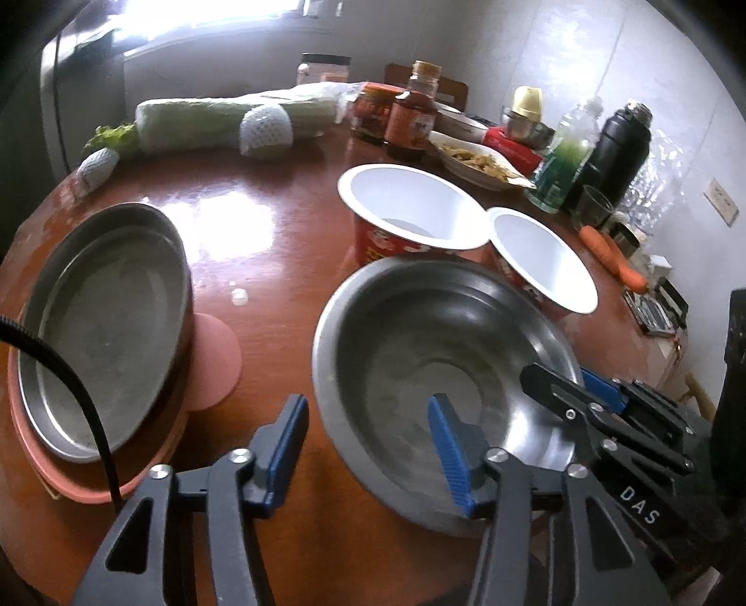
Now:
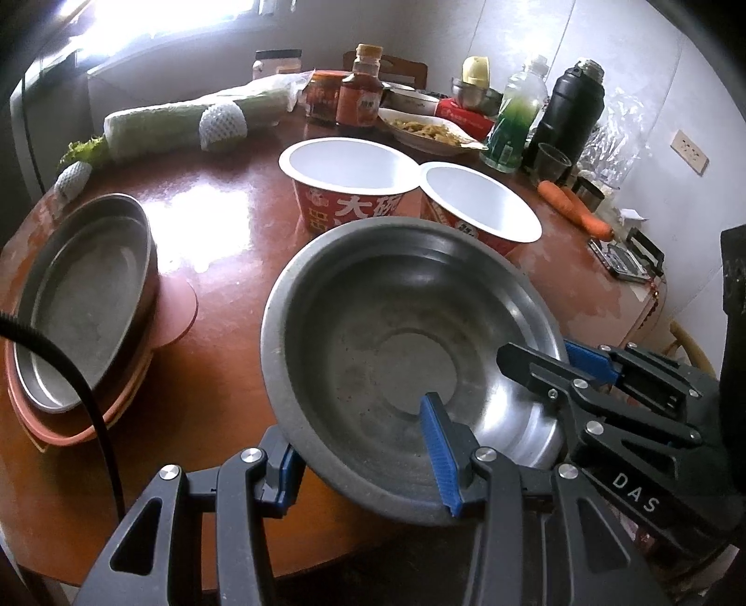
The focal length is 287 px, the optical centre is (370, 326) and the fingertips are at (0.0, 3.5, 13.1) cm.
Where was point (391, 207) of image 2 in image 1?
[453, 254]
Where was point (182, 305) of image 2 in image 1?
[223, 357]
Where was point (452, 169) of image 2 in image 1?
[514, 218]
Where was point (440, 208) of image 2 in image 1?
[509, 267]
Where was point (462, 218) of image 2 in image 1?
[528, 281]
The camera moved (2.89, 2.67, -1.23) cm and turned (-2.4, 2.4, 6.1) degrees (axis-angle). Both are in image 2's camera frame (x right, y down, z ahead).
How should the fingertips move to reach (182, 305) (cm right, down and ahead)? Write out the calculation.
In image 1: (223, 357)
Lens distortion: too large to triangulate
Depth ≈ 12.3 cm
Right of the camera ≈ -9.6 cm
Down from the camera ≈ -1.0 cm
From the fingertips = (right, down, depth) − fingertips = (-9.6, -1.0, 12.3) − (0.0, 3.5, 13.1) = (-9.6, -4.5, -0.8) cm
Between the fingers? no
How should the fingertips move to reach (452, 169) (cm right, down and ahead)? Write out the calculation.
In image 1: (514, 218)
Lens distortion: too large to triangulate
Depth ≈ 21.6 cm
Right of the camera ≈ 7.1 cm
Down from the camera ≈ -13.6 cm
From the fingertips = (right, down, depth) − fingertips = (7.1, -13.6, 21.6) − (0.0, 3.5, 13.1) = (7.1, -17.1, 8.5) cm
Between the fingers? no
